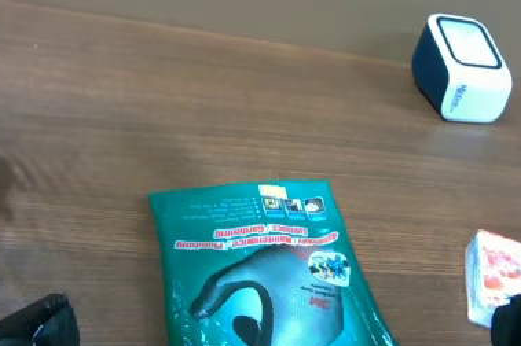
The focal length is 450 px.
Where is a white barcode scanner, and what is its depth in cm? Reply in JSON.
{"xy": [461, 70], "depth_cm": 50.6}
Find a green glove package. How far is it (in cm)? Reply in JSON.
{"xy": [281, 339], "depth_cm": 24.4}
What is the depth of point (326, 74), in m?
0.564
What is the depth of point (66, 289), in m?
0.262
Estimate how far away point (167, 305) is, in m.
0.254
